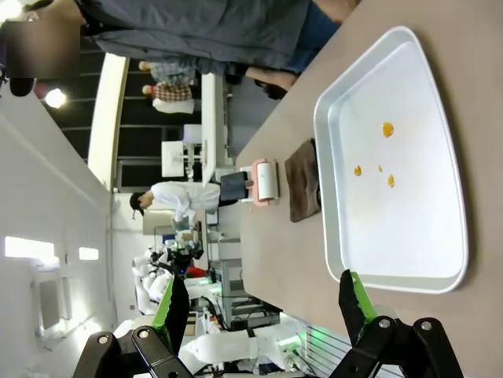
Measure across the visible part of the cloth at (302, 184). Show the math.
Physical size ≈ 16.4 cm
Endpoints: (299, 148), (306, 217)
Size in the image = √((306 - 299)² + (217 - 148)²) = 69 px
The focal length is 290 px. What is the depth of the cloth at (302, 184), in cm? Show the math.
Distance = focal length × physical size / size in the image = 290 × 16.4 / 69 = 68.9 cm
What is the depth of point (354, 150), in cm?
47.9
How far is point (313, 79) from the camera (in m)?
0.61
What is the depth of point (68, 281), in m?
3.07
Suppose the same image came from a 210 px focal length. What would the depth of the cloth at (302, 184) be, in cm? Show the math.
Distance = focal length × physical size / size in the image = 210 × 16.4 / 69 = 49.9 cm
